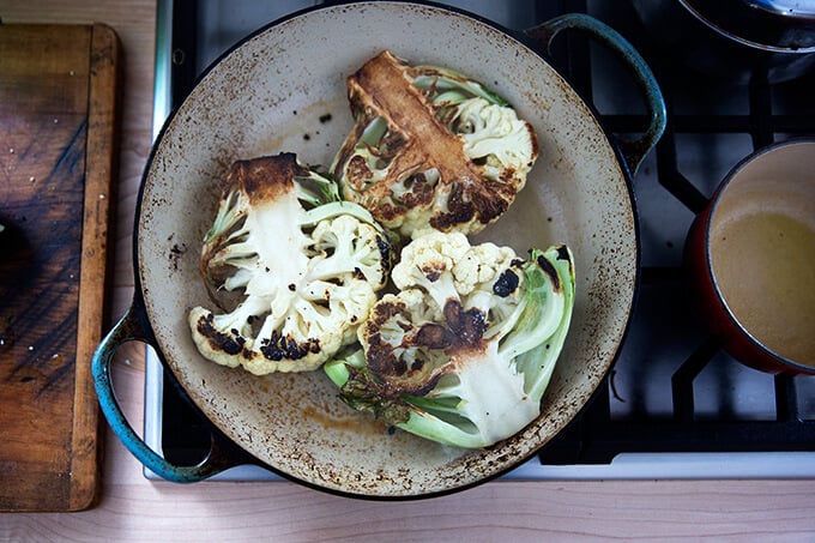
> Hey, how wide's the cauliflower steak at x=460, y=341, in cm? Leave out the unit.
13.1
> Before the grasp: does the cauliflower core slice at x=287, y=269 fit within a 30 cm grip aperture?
yes
